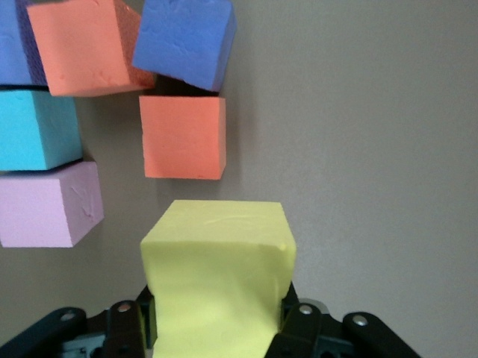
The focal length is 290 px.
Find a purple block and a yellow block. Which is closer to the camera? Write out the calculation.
Purple block: at (50, 208), depth ≈ 23.0 cm
Yellow block: at (219, 257), depth ≈ 11.6 cm
Compare the depths: 11.6 < 23.0
Closer: yellow block
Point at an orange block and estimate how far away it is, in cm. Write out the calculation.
Pixel: (183, 127)
Edge pixels: (181, 178), (183, 97)
Span in pixels = √((183 − 181)² + (178 − 97)²) = 81 px
Real span ≈ 6.0 cm
Depth = focal length × real span / span in pixels = 290 × 6.0 / 81 = 21.5 cm
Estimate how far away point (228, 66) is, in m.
0.256
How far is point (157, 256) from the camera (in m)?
0.117
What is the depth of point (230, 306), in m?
0.123
